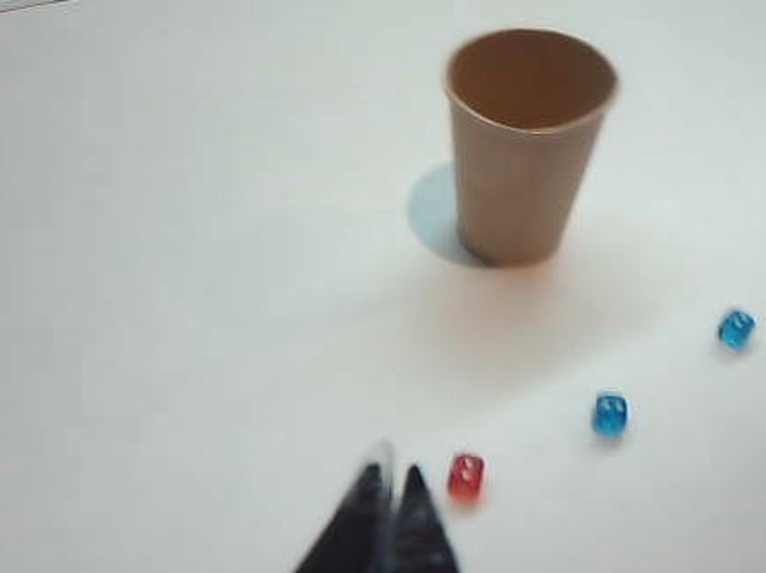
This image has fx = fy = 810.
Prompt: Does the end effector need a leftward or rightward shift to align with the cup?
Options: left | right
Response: right

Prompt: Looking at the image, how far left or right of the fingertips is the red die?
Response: Right: 0.008m

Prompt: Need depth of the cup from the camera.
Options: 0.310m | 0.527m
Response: 0.310m

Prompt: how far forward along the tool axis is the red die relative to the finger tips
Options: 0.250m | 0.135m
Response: 0.135m

